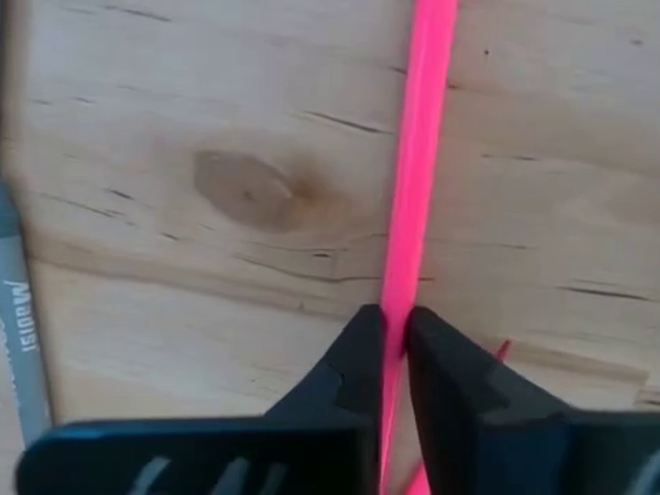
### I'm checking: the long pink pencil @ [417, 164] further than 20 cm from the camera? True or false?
false

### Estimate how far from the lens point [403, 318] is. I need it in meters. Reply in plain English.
Seen from the camera, point [403, 318] lies at a depth of 0.097 m.

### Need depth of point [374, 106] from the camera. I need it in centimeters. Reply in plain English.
The distance between the lens and point [374, 106] is 8.6 cm.

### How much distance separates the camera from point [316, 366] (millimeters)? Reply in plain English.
Relative to the camera, point [316, 366] sits at a depth of 74 mm.

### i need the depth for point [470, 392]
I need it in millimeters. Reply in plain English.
Measured from the camera, point [470, 392] is 63 mm away.

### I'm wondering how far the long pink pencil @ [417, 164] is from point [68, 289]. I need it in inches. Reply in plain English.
Going straight from point [68, 289] to the long pink pencil @ [417, 164] covers 3.6 in.

